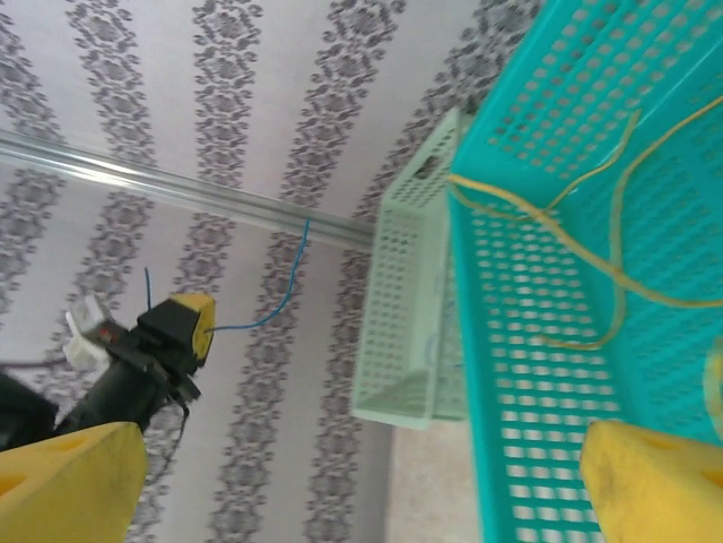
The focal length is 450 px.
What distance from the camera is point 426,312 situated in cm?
63.9

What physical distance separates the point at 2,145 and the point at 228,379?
498mm

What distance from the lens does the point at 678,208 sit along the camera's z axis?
281 mm

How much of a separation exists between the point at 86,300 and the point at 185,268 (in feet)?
0.984

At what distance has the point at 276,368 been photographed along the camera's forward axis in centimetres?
70.7

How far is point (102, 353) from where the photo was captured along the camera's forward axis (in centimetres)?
39.1

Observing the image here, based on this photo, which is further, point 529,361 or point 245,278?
point 245,278

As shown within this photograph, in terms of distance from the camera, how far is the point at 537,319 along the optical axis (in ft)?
1.023

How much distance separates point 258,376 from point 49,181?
0.451 metres

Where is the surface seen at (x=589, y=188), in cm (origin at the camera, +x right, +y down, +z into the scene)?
(18.7, -7.2, 36.2)

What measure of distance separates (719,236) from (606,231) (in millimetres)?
85

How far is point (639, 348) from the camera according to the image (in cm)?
28.5

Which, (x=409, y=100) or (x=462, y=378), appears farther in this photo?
(x=409, y=100)

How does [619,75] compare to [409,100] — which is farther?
[409,100]

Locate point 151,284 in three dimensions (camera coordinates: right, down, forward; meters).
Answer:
(-0.328, 0.013, 0.692)

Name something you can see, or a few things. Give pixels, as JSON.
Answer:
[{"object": "blue cable", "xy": [290, 285]}]

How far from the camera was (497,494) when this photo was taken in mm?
241

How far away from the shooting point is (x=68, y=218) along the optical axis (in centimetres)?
68.5
